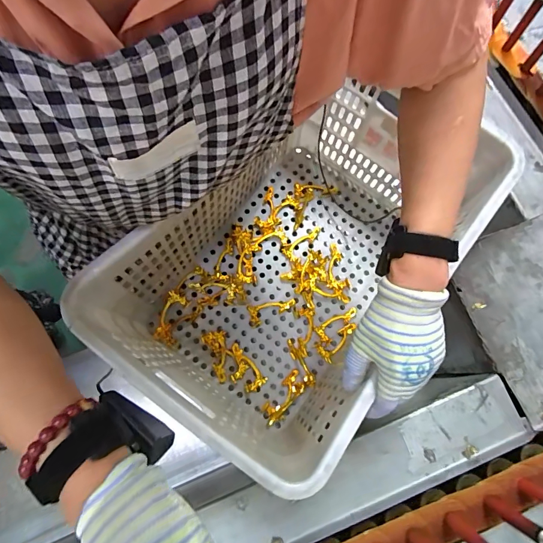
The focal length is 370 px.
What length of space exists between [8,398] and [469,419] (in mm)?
519

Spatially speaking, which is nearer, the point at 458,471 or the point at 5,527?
the point at 458,471

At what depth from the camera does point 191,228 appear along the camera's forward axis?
1.788 feet

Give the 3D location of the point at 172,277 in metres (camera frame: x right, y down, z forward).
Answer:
(-0.173, 0.010, 0.645)

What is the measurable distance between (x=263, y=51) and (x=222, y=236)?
19.56 inches

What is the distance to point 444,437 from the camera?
491 millimetres

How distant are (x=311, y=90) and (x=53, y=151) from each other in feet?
0.666

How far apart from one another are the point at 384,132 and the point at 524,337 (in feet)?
1.223

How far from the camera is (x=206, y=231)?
0.627 metres

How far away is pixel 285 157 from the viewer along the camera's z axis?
758mm

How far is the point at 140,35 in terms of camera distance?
0.200 meters

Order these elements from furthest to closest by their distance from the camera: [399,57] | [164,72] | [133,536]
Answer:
1. [399,57]
2. [133,536]
3. [164,72]

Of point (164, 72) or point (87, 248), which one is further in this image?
point (87, 248)

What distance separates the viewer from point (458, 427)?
1.618 ft

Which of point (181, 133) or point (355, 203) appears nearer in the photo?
point (181, 133)

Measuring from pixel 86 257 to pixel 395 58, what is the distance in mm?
435

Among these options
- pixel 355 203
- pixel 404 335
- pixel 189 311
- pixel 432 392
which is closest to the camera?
pixel 404 335

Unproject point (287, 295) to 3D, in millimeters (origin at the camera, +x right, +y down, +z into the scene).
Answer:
(30, 45, 700)

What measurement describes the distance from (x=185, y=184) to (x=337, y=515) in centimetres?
44.4

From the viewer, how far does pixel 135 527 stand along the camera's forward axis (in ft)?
0.760

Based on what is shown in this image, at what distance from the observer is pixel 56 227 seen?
474mm

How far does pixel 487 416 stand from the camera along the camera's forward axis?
49.5 cm

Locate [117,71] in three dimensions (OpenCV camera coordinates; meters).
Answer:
(-0.078, -0.102, 0.188)
